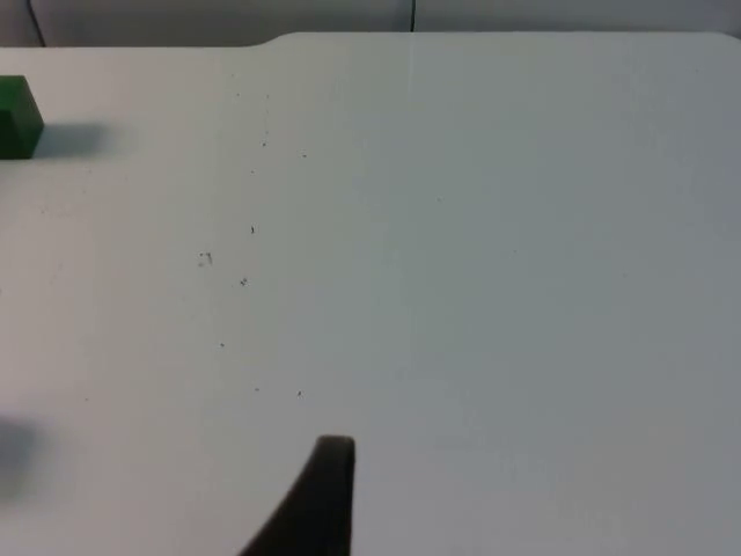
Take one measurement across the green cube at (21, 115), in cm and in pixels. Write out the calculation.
True size ≈ 6.7 cm
Opposite edges: (21, 77), (21, 158)
Size in pixels = 158 - 77 = 81 px
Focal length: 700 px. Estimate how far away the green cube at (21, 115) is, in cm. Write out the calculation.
Distance from the camera = focal length · true size / size in pixels = 700 · 6.7 / 81 = 57.9 cm
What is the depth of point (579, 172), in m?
0.603
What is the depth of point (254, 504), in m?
0.402
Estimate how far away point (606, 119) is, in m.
0.655
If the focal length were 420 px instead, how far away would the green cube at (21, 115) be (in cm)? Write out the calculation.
Distance from the camera = focal length · true size / size in pixels = 420 · 6.7 / 81 = 34.7 cm
